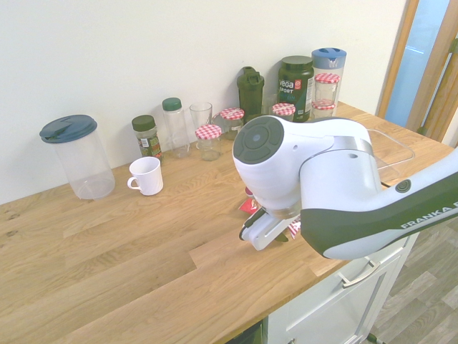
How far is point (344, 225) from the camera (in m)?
0.286
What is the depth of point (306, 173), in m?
0.348
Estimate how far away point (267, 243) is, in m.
0.522
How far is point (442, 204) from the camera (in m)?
0.238
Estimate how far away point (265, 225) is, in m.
0.475
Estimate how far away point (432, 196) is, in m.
0.236
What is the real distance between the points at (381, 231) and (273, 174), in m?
0.129
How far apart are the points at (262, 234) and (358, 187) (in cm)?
21.9
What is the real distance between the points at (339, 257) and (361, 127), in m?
0.161
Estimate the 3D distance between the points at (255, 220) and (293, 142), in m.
0.183
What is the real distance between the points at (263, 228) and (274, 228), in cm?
3.6
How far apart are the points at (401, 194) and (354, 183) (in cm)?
5.5
